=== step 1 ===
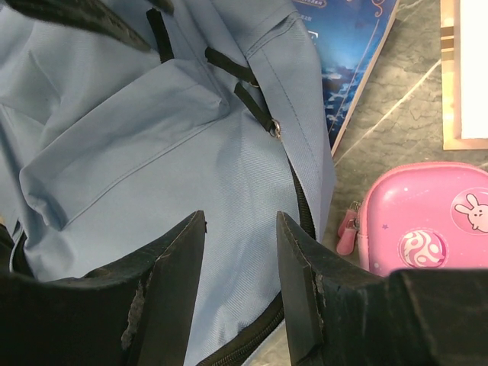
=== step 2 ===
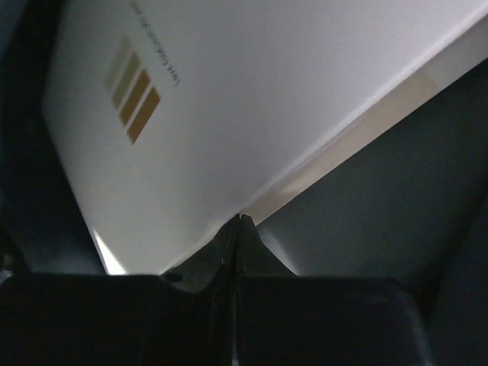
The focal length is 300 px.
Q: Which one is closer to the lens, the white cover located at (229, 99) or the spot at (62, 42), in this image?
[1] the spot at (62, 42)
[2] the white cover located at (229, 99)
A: 2
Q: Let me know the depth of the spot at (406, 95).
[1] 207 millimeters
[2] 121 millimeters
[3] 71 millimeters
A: 2
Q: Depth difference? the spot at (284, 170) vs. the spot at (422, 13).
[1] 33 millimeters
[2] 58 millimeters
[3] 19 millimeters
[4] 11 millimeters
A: 1
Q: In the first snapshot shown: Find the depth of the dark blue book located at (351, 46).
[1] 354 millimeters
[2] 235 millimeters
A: 2
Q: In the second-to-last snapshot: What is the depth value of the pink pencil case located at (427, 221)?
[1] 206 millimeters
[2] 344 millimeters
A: 1
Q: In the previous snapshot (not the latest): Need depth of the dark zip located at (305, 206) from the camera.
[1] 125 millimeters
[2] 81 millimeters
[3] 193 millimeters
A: 3
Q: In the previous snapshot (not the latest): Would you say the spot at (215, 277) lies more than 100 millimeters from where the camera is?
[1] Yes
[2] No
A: 1
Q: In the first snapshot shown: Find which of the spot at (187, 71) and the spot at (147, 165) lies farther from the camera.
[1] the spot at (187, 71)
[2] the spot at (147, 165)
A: 2
